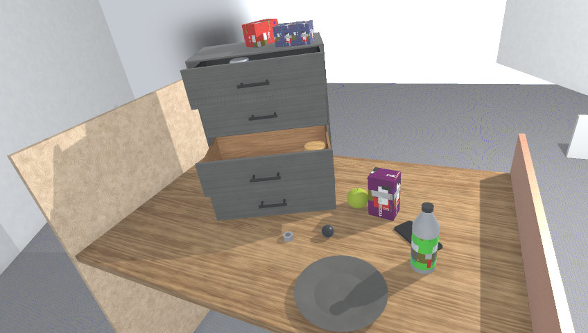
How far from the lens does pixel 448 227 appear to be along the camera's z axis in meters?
1.108

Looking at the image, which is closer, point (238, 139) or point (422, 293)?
point (422, 293)

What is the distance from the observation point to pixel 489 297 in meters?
0.868

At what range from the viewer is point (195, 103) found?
1119mm

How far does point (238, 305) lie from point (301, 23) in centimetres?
89.0

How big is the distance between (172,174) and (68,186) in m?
0.476

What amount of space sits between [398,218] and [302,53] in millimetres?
708

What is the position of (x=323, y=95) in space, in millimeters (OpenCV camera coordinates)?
(103, -249, 1185)

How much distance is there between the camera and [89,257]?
1.200 metres

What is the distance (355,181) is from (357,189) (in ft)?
0.615

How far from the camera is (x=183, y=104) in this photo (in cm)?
161.7

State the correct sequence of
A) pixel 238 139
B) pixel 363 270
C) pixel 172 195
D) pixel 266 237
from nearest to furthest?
1. pixel 363 270
2. pixel 266 237
3. pixel 238 139
4. pixel 172 195

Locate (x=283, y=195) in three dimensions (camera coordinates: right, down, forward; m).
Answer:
(-0.039, 0.104, 1.224)

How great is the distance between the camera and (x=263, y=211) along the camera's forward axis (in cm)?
126.1

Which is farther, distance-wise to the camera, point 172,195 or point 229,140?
point 172,195

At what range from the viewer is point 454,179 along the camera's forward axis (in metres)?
1.337

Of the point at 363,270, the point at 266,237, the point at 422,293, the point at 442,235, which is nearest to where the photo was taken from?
the point at 422,293

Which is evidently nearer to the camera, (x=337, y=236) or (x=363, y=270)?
(x=363, y=270)

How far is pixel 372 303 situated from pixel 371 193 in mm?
388

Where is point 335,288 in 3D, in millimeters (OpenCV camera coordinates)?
(118, 341, 947)

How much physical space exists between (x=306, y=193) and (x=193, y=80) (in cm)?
54.3

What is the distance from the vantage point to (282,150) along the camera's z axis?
137.7 cm

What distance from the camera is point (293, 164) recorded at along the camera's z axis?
110.7 centimetres
